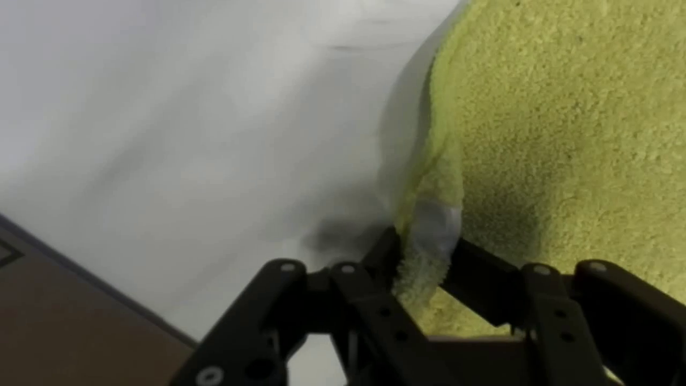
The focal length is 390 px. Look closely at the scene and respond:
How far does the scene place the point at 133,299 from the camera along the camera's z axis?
179mm

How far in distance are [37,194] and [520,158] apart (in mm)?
196

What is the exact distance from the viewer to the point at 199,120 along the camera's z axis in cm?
15.4

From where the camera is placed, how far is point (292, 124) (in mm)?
153

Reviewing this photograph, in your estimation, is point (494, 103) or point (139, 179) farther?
point (139, 179)

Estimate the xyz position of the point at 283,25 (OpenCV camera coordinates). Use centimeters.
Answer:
(-2.2, -6.2, 14.3)

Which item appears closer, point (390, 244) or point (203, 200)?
point (390, 244)

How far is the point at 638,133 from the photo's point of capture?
0.144m

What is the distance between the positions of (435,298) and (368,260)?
0.043 m

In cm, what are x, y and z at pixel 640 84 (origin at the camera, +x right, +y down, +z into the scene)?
(10.5, -3.9, 14.0)

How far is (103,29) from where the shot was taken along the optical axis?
14.6 centimetres

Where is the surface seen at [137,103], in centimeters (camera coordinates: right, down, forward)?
(-8.1, -3.6, 15.3)

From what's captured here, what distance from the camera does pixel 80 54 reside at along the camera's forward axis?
0.149 metres

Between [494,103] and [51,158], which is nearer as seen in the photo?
[494,103]

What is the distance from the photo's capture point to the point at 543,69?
13.7 centimetres

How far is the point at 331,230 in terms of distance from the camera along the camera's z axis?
0.165 m

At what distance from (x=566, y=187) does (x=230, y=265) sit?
0.139m

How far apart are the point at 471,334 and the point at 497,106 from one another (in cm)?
9.1

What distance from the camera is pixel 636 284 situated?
0.381ft

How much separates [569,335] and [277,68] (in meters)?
0.124

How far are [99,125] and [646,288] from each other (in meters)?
0.197
